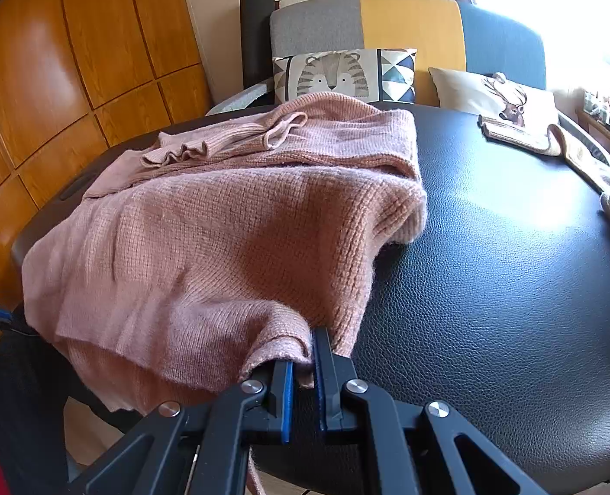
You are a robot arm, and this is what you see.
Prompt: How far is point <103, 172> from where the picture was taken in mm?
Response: 371 mm

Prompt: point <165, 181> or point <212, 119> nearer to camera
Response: point <165, 181>

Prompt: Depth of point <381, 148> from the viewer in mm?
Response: 222 mm

